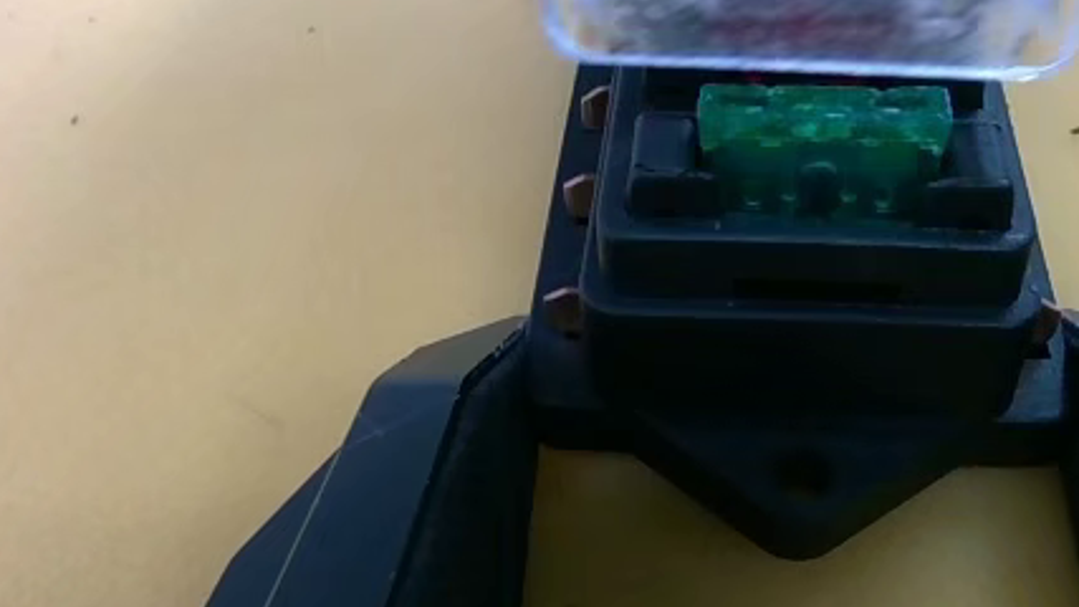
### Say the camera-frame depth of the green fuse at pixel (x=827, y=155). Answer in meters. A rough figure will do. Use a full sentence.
The camera sees the green fuse at pixel (x=827, y=155) at a depth of 0.08 m.

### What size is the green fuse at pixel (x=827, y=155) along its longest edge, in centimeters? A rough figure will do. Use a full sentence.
From one end to the other, the green fuse at pixel (x=827, y=155) is roughly 2 cm.

